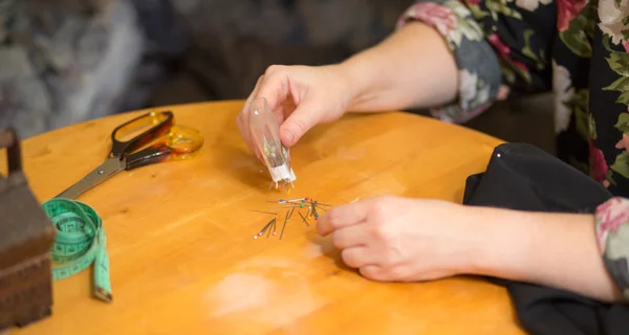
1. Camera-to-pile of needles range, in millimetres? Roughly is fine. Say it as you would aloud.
One thousand forty-one millimetres.
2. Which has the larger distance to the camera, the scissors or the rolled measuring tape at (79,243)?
The scissors.
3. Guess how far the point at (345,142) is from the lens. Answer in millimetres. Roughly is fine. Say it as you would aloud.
One thousand one hundred sixty-one millimetres.
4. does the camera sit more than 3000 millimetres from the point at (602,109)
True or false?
False.
